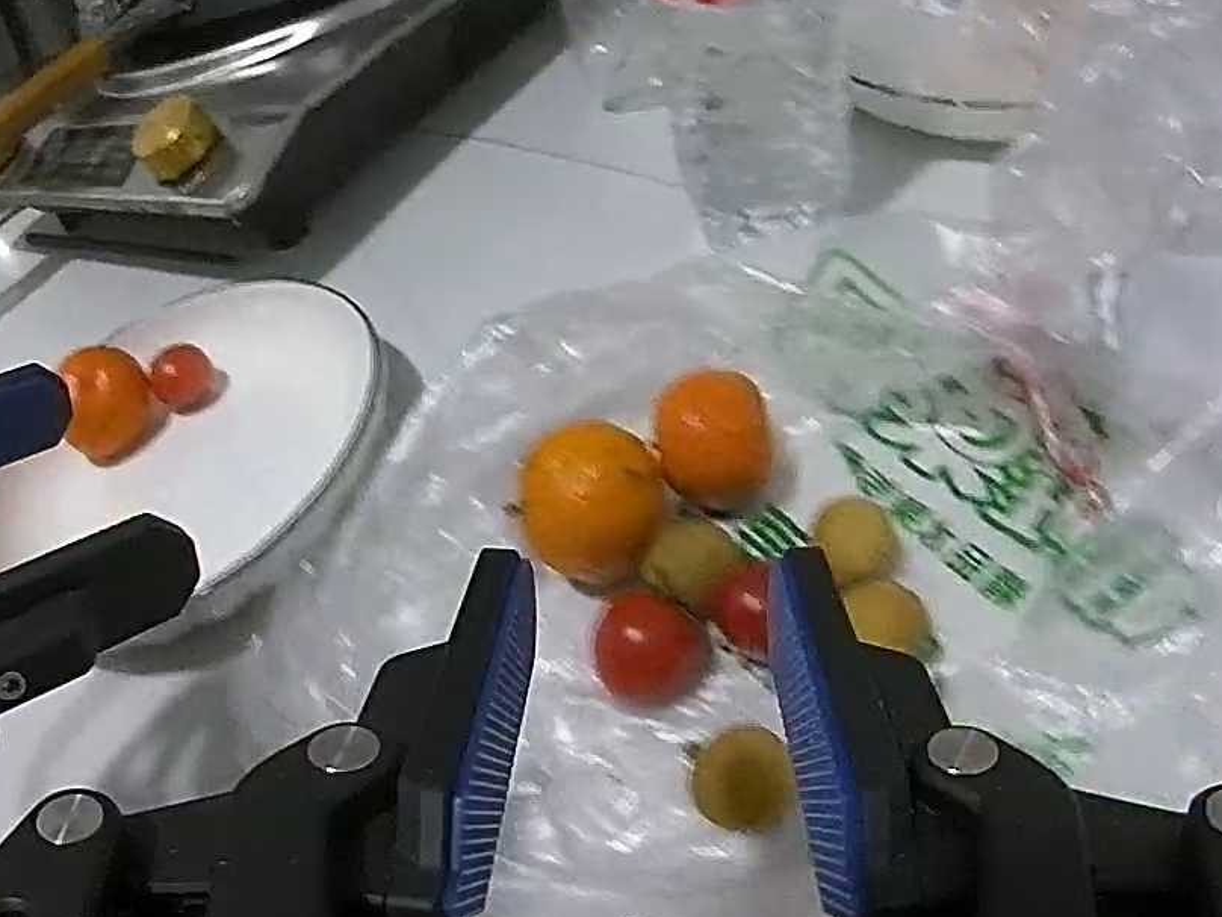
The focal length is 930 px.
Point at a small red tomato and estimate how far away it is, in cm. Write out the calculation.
Position in the image: (649, 646)
Endpoints: (596, 625), (696, 675)
Apparent span = sqrt((696 - 596)^2 + (675 - 625)^2) = 112 px
Actual span ≈ 2.8 cm
Depth = focal length * actual span / apparent span = 930 * 2.8 / 112 = 23.2 cm
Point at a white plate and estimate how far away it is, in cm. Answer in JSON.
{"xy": [247, 469], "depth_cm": 32.4}
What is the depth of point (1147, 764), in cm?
18.2
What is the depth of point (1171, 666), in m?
0.202
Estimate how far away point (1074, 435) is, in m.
0.251
